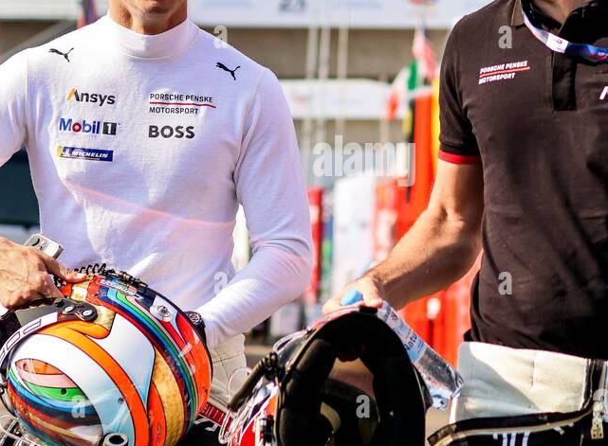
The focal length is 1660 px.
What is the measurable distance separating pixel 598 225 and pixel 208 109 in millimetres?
1145

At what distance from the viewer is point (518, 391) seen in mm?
3597

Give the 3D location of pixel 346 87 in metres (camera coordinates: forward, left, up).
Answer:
(61.21, -1.58, 5.01)

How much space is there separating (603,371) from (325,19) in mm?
50090

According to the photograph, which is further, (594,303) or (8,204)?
(8,204)

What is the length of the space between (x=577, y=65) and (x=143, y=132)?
1145 mm

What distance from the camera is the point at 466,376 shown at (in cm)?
377

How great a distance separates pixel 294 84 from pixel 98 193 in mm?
53064

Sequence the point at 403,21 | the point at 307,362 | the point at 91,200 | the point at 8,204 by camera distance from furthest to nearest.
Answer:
the point at 403,21 → the point at 8,204 → the point at 91,200 → the point at 307,362

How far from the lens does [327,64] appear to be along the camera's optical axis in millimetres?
54300

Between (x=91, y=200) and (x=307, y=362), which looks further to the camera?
(x=91, y=200)

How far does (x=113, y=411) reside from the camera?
3622 millimetres

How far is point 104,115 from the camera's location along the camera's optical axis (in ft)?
13.8

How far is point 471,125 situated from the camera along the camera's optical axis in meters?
3.88

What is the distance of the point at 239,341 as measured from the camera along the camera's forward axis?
432cm

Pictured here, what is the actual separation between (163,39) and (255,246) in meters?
0.59

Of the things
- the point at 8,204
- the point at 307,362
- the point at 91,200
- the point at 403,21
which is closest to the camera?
the point at 307,362

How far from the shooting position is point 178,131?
165 inches

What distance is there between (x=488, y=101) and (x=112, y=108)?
1019mm

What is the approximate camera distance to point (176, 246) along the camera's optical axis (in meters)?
4.12

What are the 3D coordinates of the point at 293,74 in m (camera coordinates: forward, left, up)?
(54.41, 0.34, 4.88)

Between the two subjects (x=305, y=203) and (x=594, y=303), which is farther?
(x=305, y=203)

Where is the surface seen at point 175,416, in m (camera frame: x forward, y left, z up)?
(3.75, 0.29, -0.43)
